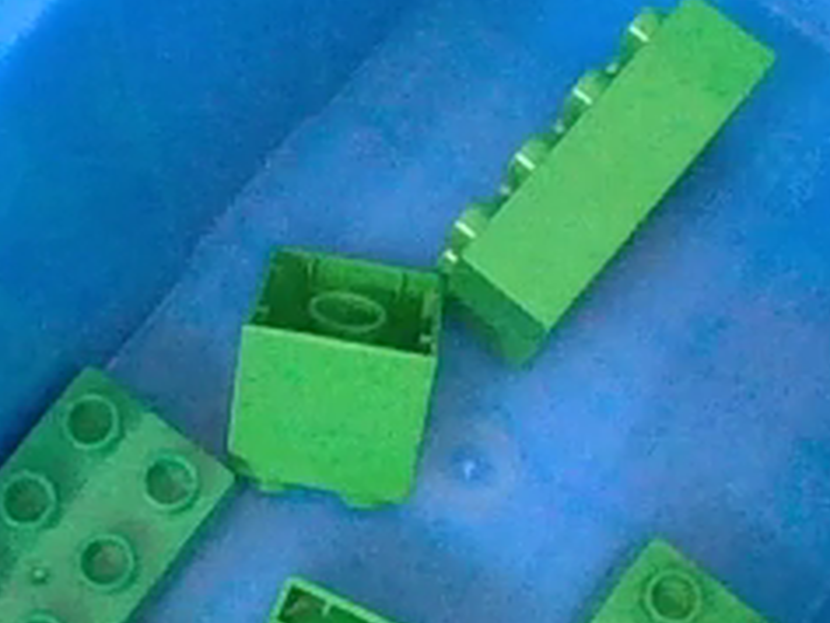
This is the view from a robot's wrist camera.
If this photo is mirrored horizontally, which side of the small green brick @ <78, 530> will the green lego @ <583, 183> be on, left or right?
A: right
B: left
B: left
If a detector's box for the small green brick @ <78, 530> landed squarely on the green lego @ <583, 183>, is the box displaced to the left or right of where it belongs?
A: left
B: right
B: right
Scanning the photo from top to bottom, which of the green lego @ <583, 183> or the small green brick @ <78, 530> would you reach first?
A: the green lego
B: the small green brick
A: the green lego
